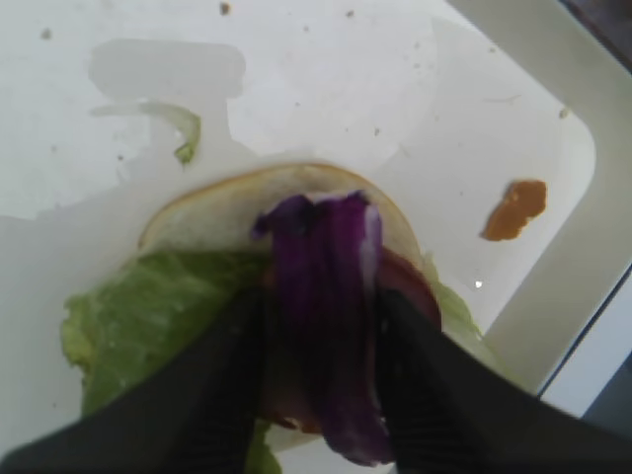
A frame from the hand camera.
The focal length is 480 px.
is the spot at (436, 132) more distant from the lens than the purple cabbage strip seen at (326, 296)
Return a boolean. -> true
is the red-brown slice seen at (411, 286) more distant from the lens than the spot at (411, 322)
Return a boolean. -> true
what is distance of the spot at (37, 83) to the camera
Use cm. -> roughly 12.1 centimeters
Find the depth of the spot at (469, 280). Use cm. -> roughly 16.9 centimeters
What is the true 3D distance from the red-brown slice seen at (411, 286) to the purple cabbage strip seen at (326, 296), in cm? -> roughly 2.7 centimeters
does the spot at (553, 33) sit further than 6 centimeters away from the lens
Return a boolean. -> true
